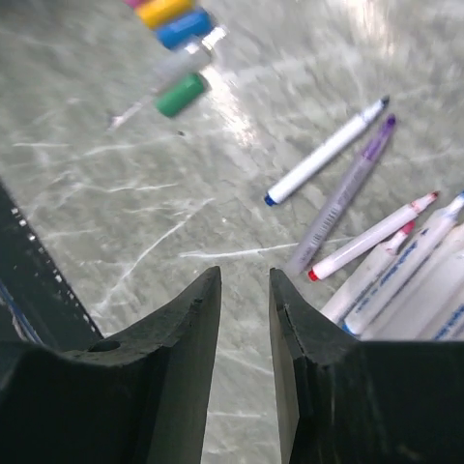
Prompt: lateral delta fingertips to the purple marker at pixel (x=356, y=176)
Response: Right by 6.1 cm

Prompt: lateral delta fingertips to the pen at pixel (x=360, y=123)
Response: Right by 6.1 cm

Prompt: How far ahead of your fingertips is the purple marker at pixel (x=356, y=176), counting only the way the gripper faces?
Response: Around 8.0 cm

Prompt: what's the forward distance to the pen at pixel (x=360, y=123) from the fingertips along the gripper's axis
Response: Around 9.6 cm

